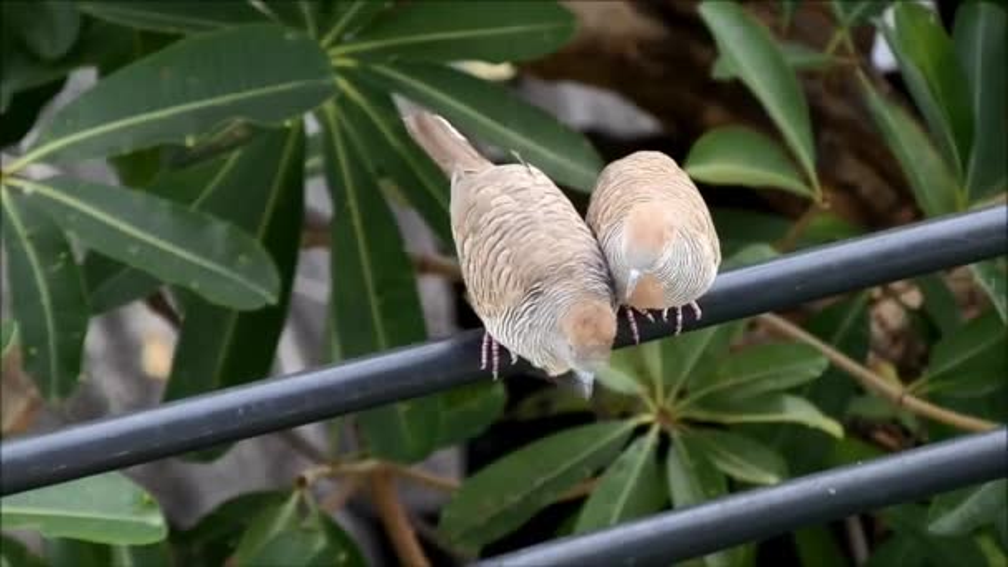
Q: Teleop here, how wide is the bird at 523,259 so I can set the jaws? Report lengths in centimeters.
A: Something like 6.1 centimeters.
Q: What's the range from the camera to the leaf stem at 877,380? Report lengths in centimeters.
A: 138.2 centimeters, roughly.
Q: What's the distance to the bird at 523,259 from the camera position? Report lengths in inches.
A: The bird at 523,259 sits about 38.4 inches away.
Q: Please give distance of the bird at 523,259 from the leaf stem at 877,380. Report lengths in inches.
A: Somewhere around 18.5 inches.
